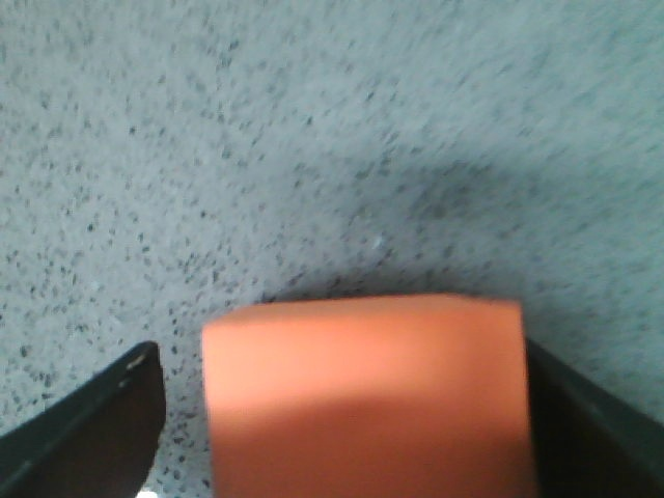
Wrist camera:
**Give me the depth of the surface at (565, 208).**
The estimated depth of the surface at (565, 208) from the camera is 18.0 centimeters.

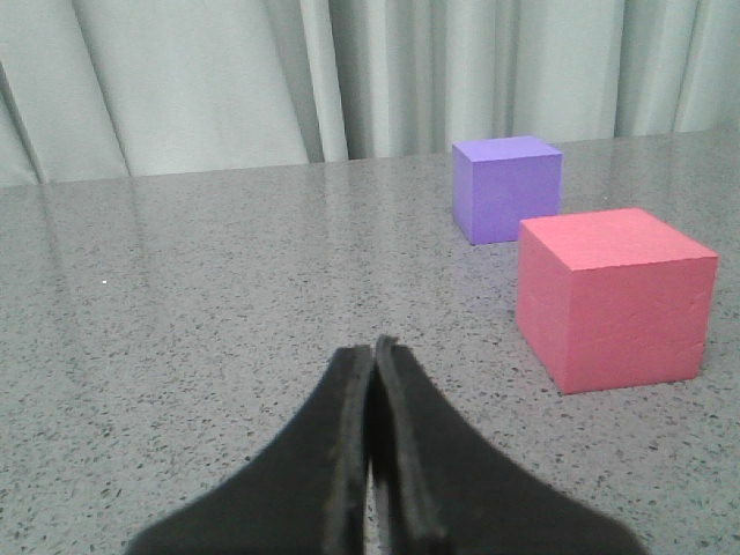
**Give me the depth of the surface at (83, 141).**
The estimated depth of the surface at (83, 141) from the camera is 60.8 centimeters.

